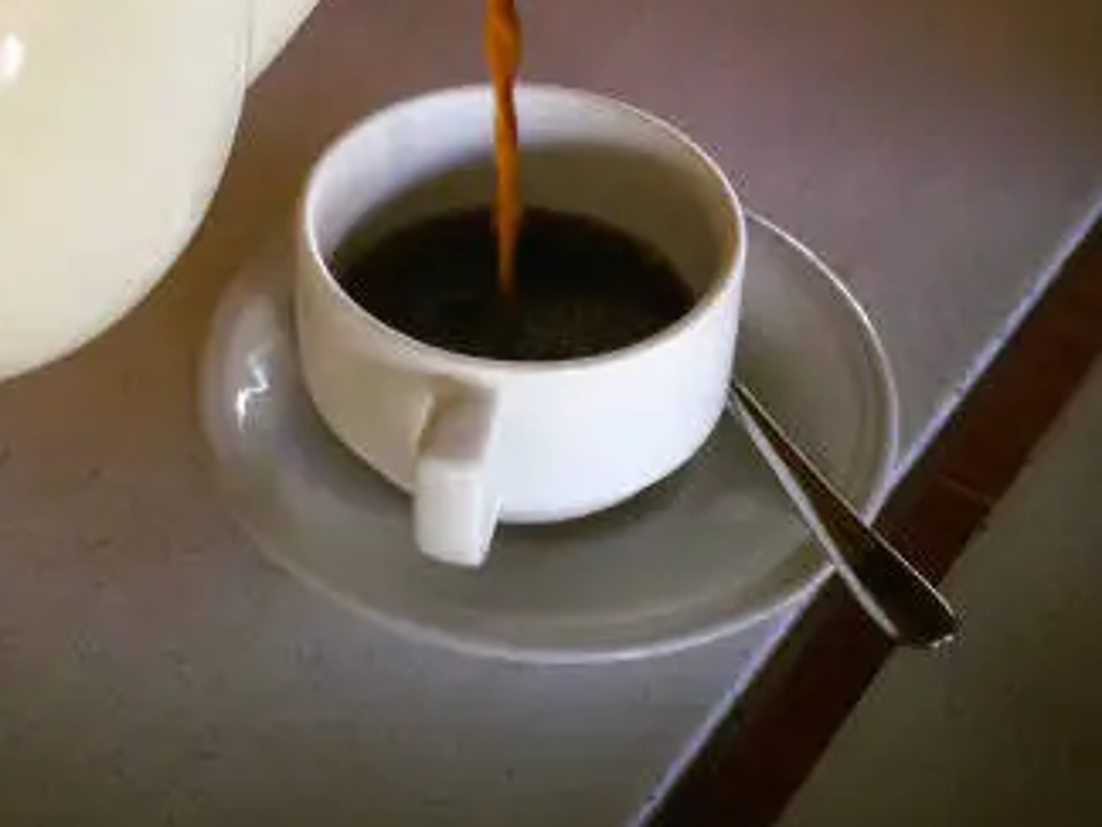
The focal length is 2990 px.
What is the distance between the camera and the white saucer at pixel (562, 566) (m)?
0.613 metres

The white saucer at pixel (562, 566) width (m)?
0.137 metres

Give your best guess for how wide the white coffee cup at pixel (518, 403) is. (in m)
0.091 metres

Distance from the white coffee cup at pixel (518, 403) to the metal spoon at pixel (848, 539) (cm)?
7.7 centimetres

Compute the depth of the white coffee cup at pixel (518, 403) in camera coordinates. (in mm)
586 millimetres

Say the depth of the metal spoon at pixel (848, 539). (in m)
0.606 metres

